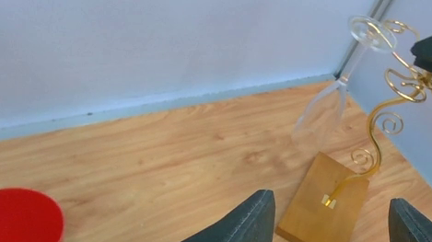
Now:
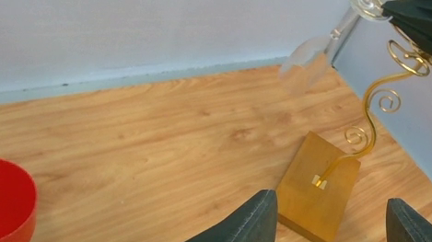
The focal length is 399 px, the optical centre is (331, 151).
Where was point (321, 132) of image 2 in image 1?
[330, 153]
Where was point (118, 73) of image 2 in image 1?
[138, 101]
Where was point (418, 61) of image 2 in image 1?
[415, 88]
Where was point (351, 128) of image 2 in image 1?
[357, 149]
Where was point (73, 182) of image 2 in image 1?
[96, 206]
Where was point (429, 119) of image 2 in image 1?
out of view
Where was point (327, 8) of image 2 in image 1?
[336, 32]
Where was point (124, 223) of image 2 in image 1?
out of view
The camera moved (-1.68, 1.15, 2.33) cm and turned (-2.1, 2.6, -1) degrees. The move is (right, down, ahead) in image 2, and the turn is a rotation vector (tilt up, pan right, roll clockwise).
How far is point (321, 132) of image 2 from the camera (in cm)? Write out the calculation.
Match in image 1: (330, 153)
Lens distortion: small
Corrected for the turn = (330, 153) rotated by (2.1, -2.6, 1) degrees = (312, 138)
Parallax in x = 312 - 321 = -9 px, too small to triangulate
Estimated depth ≈ 81.5 cm
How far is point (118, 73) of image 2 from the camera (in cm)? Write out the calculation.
Match in image 1: (138, 101)
Lens distortion: small
Corrected for the turn = (138, 101) rotated by (2.1, -2.6, 1) degrees = (115, 81)
Parallax in y = 81 - 73 = 8 px, too small to triangulate
Estimated depth ≈ 66.4 cm
